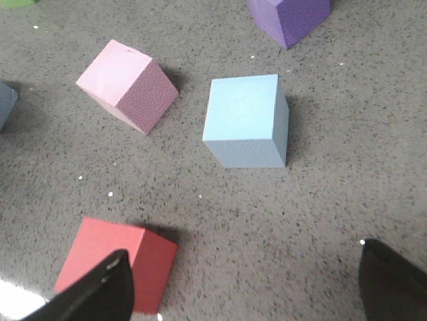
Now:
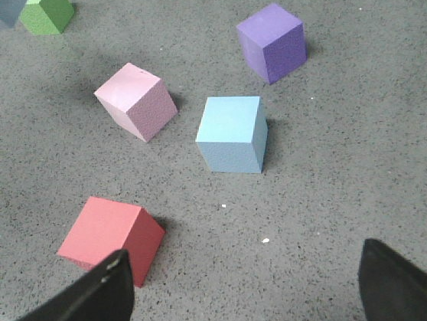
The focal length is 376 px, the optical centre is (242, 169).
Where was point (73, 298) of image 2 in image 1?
on the gripper
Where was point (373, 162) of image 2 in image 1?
[425, 145]
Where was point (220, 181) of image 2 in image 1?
[236, 179]
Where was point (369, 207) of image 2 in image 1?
[425, 206]
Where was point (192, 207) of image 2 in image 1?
[206, 214]
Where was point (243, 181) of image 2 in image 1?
[265, 179]
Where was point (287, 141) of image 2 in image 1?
[314, 123]
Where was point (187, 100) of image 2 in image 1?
[189, 78]
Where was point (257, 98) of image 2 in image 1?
[274, 77]
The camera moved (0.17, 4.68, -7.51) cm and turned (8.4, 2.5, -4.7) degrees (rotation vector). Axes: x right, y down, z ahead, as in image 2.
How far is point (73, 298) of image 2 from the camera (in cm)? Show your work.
Same point in image 1: it moves with the camera, so can't triangulate
Depth by eye: about 8.6 cm
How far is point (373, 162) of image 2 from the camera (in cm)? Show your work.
Same point in image 1: (425, 145)
Lens distortion: small
Corrected for the turn = (425, 145) rotated by (-8.4, -2.5, 4.7) degrees = (405, 214)
Shift in y = 214 - 162 = 52 px
Pixels from centre = 214 - 169 = 45 px
Depth = (focal length * move down - pixels from centre * move ahead) / shift = (376 * 4.68 - 45 * (-7.51)) / 52 = (1759.68 - (-337.95)) / 52 = 2097.63 / 52 = 40.3 cm
